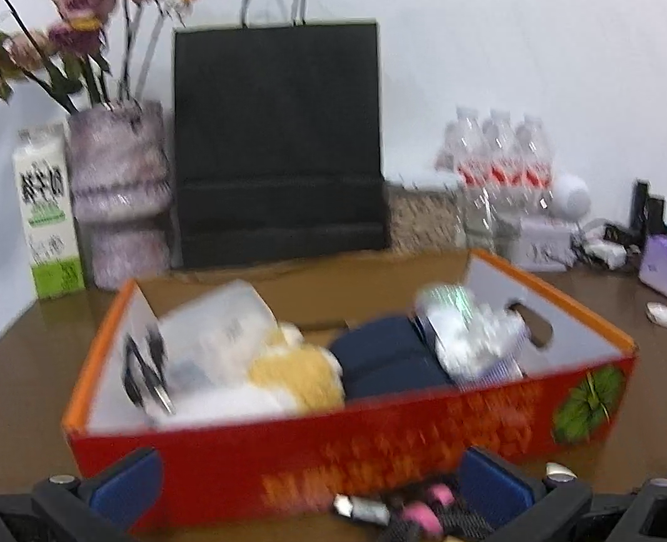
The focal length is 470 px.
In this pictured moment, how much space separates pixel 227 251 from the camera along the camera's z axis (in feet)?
1.91

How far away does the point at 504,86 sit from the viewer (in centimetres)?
69.2

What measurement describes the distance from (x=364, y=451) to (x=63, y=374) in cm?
30.5

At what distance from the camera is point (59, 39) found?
0.39 meters

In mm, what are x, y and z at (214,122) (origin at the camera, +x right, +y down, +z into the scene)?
(-143, -184, 540)

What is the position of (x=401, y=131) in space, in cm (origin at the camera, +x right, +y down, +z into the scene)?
(10.4, -21.5, 69.2)

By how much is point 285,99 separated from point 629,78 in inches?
26.51

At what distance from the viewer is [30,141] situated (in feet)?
1.70

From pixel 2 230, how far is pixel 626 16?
1176 millimetres

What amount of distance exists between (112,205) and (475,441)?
486 mm

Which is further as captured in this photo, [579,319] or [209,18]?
[209,18]

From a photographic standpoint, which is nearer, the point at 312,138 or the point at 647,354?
the point at 647,354

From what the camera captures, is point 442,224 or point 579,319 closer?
point 579,319

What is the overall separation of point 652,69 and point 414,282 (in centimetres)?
75.7

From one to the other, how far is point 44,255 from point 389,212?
1.540 feet

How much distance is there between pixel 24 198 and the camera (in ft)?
1.70

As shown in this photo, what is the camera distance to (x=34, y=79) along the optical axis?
17.67 inches

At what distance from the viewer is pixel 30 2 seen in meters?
0.52

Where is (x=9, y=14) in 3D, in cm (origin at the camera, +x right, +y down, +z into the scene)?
(-48.8, -42.6, 51.6)

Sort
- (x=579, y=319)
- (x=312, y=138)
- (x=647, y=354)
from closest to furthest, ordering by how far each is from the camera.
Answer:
(x=579, y=319)
(x=647, y=354)
(x=312, y=138)

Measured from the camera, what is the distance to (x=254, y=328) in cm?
28.5

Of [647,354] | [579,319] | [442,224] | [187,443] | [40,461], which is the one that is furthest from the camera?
[442,224]

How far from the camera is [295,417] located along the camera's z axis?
19.7 centimetres
